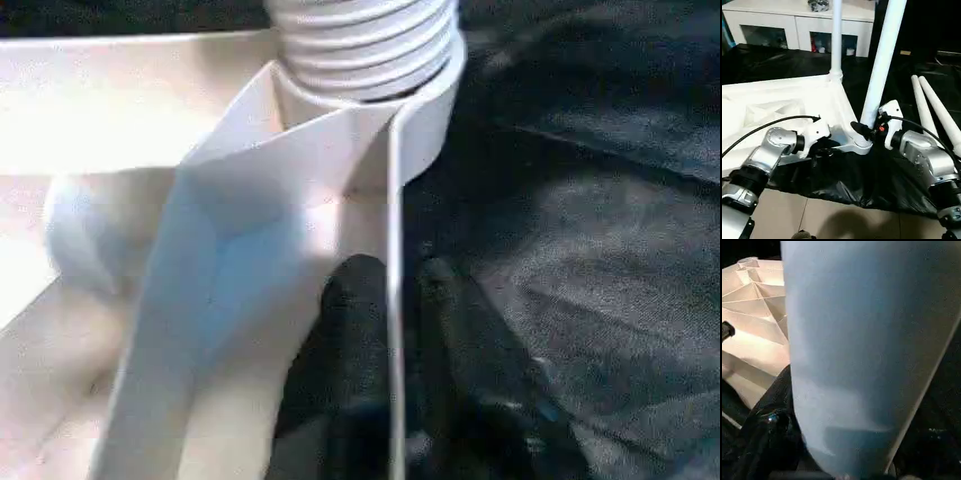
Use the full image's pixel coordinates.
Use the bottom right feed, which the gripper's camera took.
(1) For this image, is the spot at 902,262 less than 7.3 cm away from the camera?
Solution: Yep.
(2) Kindly provide the distance between the spot at 828,404 and the held leg @ 867,340. Use centimeters. Just the number.
Solution: 2.3
(3) What's the z-distance of the spot at 745,275 from the camera? Use centimeters. Just the number.
Solution: 47.0
(4) Could you estimate how far the held leg @ 867,340 is from the camera? Use centimeters. Just the number.
Solution: 4.6
(5) what depth is the spot at 918,345 at
Use centimeters. Just the number.
Solution: 4.8
(6) Of the two, the spot at 770,404 and the spot at 812,312, which is closest to the camera?
Solution: spot at 812,312
(7) Need depth of the spot at 828,404 from the camera. Use centimeters. Just the number.
Solution: 5.7
(8) From this vantage point, how far off is the spot at 762,430? Use centimeters. Just the number.
Solution: 6.2
